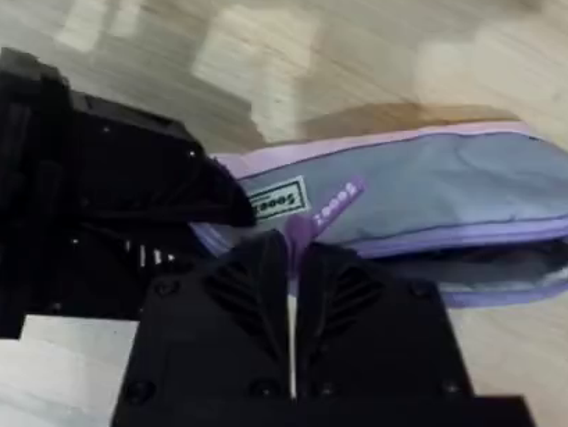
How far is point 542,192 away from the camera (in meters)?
0.231

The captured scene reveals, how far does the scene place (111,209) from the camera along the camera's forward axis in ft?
0.658

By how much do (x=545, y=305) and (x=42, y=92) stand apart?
1.074 ft

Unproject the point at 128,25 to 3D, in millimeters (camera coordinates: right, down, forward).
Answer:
(-89, -108, 293)

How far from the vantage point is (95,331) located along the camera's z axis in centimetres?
35.5

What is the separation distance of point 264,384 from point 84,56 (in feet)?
0.794

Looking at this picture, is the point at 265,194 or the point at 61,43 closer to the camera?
the point at 265,194

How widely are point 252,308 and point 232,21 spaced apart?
0.629ft

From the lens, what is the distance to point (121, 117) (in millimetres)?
193

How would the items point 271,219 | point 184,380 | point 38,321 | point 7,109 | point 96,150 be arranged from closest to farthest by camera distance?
point 184,380, point 7,109, point 96,150, point 271,219, point 38,321

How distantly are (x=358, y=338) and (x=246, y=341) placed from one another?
0.106ft

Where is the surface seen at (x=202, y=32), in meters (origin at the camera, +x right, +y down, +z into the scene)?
(-0.047, -0.104, 0.294)

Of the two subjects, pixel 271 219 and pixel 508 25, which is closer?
pixel 271 219

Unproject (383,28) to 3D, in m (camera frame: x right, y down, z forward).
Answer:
(0.058, -0.106, 0.291)

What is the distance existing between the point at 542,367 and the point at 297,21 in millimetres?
289

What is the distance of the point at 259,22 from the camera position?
0.292 metres

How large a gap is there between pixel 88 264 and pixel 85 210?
2.3 centimetres

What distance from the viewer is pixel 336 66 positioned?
0.978 ft

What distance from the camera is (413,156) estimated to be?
23.3 centimetres

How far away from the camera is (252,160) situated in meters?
0.295

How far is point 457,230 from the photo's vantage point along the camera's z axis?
22.6 cm

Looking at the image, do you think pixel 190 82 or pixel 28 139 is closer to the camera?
pixel 28 139

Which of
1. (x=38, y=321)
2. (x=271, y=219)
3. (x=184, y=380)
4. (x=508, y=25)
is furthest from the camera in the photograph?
(x=38, y=321)
